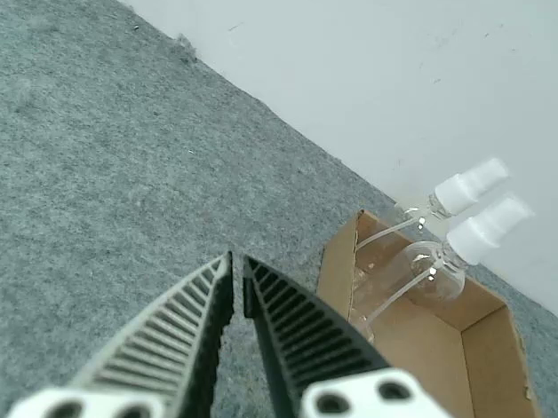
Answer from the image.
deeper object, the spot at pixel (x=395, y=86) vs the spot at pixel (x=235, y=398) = The spot at pixel (x=395, y=86).
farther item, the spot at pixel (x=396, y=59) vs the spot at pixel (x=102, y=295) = The spot at pixel (x=396, y=59).
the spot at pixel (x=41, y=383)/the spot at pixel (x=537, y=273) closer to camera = The spot at pixel (x=41, y=383).
